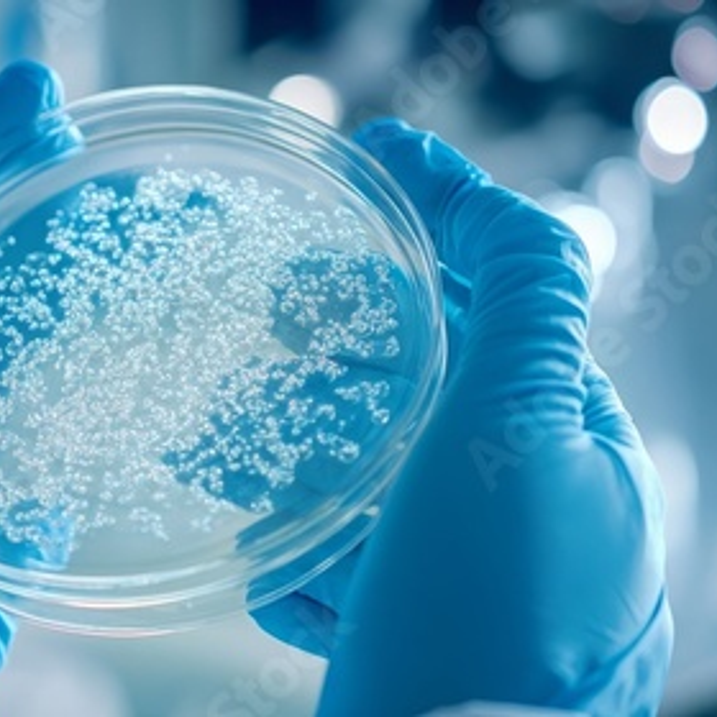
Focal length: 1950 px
> From the viewpoint of this shot, is the petri dish rim under 50 cm away? Write 1 for yes and 0 for no.
1
> What's the z-distance of the circular glass dish at 149,359 from the camera?
29.4 cm
> If you measured straight from the petri dish rim at 116,126 to the circular glass dish at 149,359 with a ruler, what would you get?
4.2 cm
